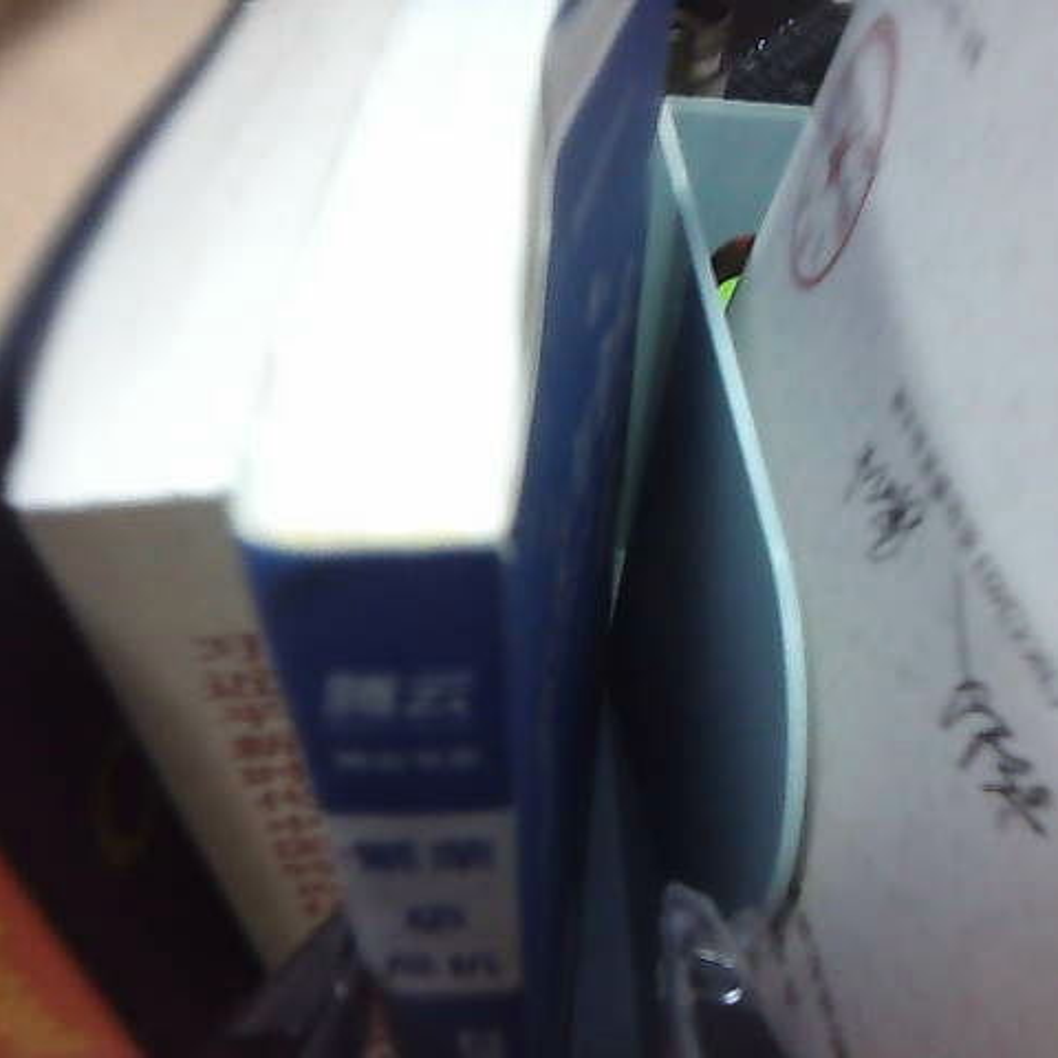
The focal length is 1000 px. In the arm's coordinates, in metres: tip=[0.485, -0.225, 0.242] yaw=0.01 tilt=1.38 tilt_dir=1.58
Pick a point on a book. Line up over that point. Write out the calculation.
Book: at (402, 408)
Spot straight below the gripper: (515, 932)
Error right in the picture ≈ -0.008 m
Error up in the picture ≈ 0.010 m
Picture right, in the arm's axes = (cos(yaw), sin(yaw)) = (cos(0.01), sin(0.01)) = (1.000, 0.010)
Picture up, in the arm's axes = (-sin(yaw), cos(yaw)) = (-0.010, 1.000)
Move = error right × picture right + error up × picture up = -0.008 × (1.000, 0.010) + 0.010 × (-0.010, 1.000) = (-0.008, 0.010) m
New position = tip + move = (0.485, -0.225) + (-0.008, 0.010) = (0.477, -0.215) m
Length of the move = √((-0.008)² + 0.010²) = 0.013 m
Lined up already (within 0.02 m)? 0.013 < 0.02, so yes
